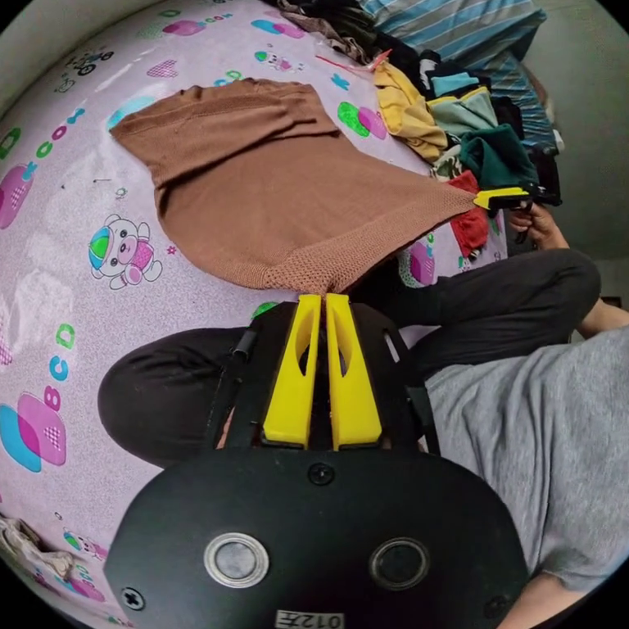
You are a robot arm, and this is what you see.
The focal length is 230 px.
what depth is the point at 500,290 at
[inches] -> 11.6in
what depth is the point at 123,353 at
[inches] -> 11.1in
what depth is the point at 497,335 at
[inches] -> 11.5in
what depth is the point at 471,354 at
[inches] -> 12.3in
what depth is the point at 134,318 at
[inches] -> 11.5in
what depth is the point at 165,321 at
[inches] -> 12.5in
